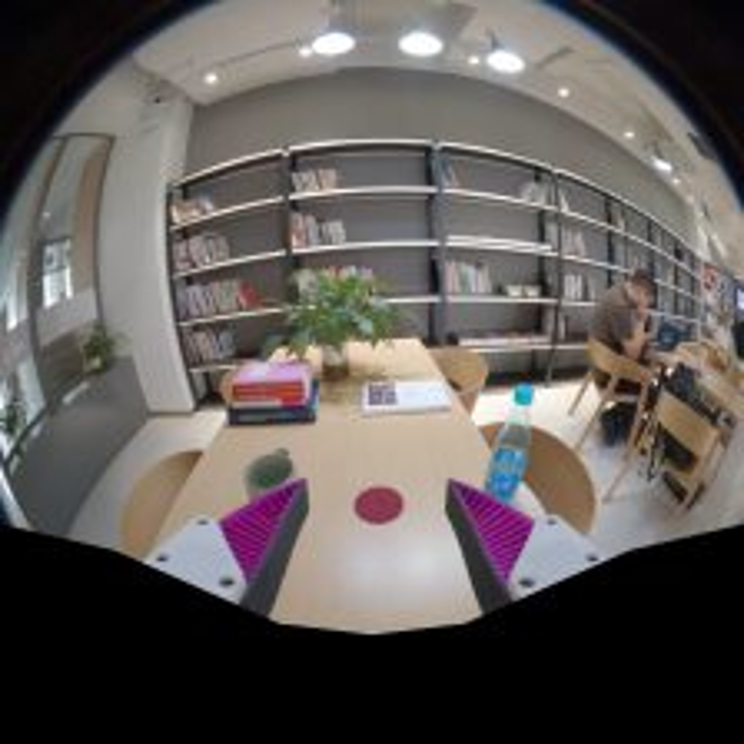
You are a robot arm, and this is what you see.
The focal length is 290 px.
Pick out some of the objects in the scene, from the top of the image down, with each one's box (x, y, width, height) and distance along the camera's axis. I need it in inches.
1. black metal bookshelf: [166, 140, 538, 259]; 80.6 in
2. green potted plant: [259, 272, 163, 110]; 33.7 in
3. wooden chair: [568, 339, 86, 116]; 47.0 in
4. wooden chair: [428, 345, 60, 67]; 49.2 in
5. white booklet: [362, 379, 90, 36]; 32.5 in
6. dark blue book: [226, 379, 93, 46]; 28.9 in
7. plastic water bottle: [485, 385, 50, 117]; 15.9 in
8. wooden chair: [478, 422, 120, 113]; 22.5 in
9. green mug: [242, 448, 54, 54]; 19.4 in
10. red round coaster: [355, 488, 50, 37]; 18.7 in

